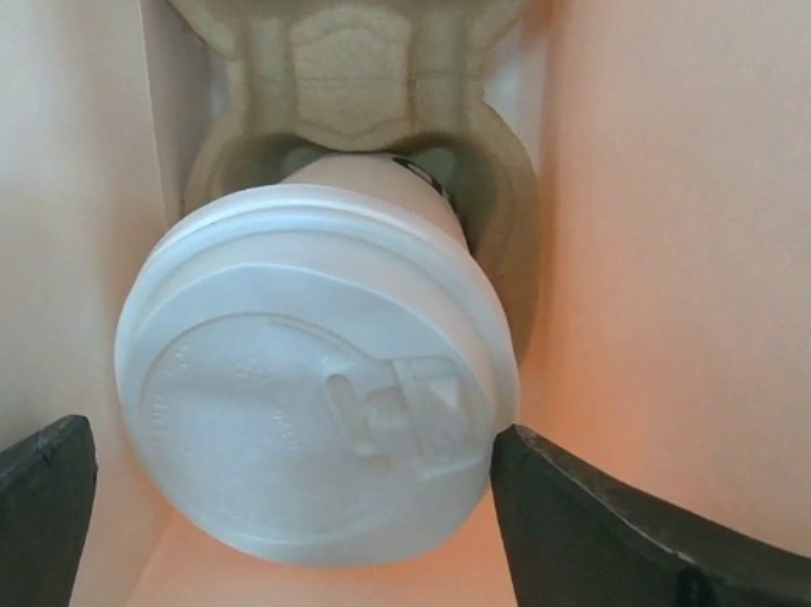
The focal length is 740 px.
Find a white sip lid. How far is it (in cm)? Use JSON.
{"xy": [317, 378], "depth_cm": 13.1}
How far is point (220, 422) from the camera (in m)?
0.139
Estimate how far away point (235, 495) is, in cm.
14.6
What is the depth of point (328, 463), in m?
0.140
